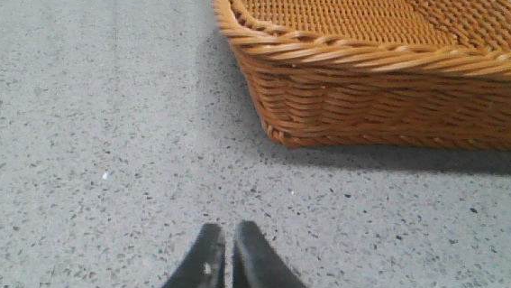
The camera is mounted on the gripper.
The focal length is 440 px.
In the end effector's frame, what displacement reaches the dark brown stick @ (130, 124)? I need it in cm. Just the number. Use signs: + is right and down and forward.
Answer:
dark brown stick not found
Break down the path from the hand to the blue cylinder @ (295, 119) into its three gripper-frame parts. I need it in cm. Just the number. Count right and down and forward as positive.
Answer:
not found
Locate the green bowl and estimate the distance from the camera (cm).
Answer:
green bowl not found
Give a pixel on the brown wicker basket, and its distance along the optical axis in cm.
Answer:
(372, 86), 19.4 cm
